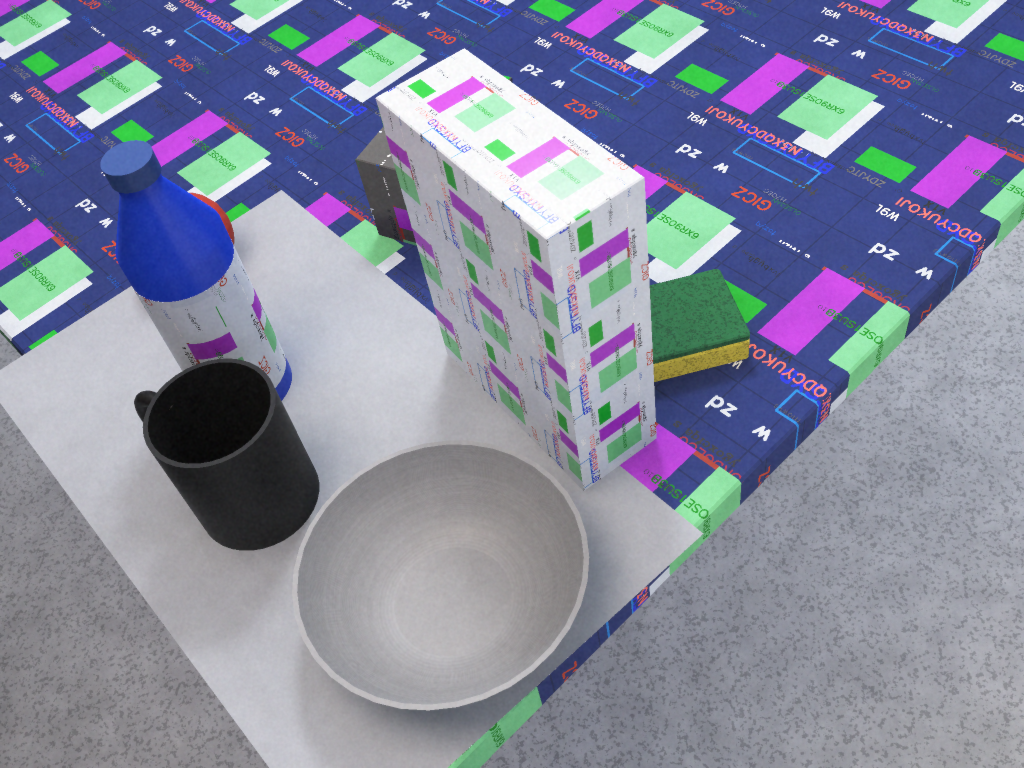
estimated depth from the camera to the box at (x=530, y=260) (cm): 53.4
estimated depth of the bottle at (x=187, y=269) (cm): 63.5
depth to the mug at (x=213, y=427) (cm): 69.5
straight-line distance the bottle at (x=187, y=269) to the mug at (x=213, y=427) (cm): 11.3
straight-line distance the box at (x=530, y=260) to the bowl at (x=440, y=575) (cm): 21.6
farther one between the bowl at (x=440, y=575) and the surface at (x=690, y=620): surface at (x=690, y=620)
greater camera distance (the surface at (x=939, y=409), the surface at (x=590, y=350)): surface at (x=939, y=409)
